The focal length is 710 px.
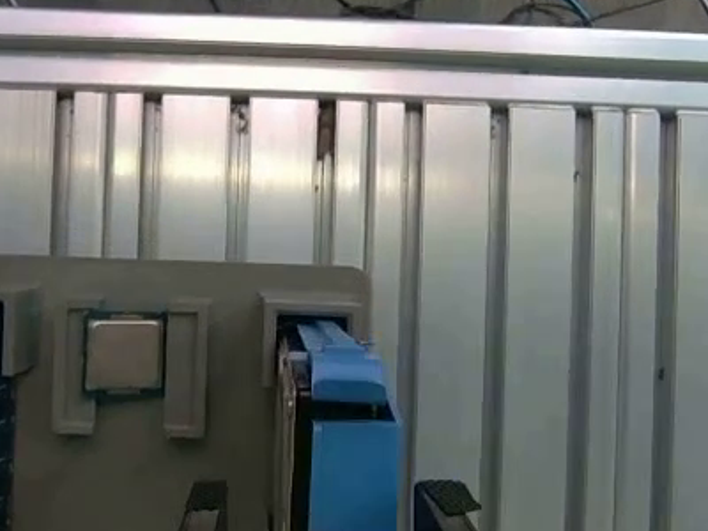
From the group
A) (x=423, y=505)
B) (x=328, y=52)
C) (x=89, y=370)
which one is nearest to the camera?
(x=423, y=505)

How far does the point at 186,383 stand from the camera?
0.982ft

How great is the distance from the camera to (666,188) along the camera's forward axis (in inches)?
13.62

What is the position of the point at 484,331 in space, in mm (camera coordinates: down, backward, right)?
(30, -333, 59)

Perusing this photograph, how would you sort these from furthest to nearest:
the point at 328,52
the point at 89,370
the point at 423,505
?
the point at 328,52 > the point at 89,370 > the point at 423,505

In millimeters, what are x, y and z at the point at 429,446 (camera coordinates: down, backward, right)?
(83, -331, 34)

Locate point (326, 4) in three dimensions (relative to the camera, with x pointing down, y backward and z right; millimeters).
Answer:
(-440, -1169, -46)

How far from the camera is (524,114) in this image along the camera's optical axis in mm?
334

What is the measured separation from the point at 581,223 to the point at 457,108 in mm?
80

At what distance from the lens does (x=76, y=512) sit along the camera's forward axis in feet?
0.991

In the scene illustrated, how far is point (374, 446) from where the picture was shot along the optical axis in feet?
0.538

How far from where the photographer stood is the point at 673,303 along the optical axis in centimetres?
34.5

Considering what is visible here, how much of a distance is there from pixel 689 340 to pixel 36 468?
11.97 inches

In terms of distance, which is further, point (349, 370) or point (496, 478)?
point (496, 478)

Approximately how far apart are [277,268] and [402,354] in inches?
2.78

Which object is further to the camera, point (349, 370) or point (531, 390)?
point (531, 390)

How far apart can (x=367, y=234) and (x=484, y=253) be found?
5.5 centimetres

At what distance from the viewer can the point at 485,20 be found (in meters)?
1.204

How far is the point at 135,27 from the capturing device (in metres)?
0.309

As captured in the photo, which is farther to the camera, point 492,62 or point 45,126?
point 492,62

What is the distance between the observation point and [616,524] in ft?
1.124

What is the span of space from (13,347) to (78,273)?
4.3 cm

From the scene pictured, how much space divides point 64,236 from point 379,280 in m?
0.146
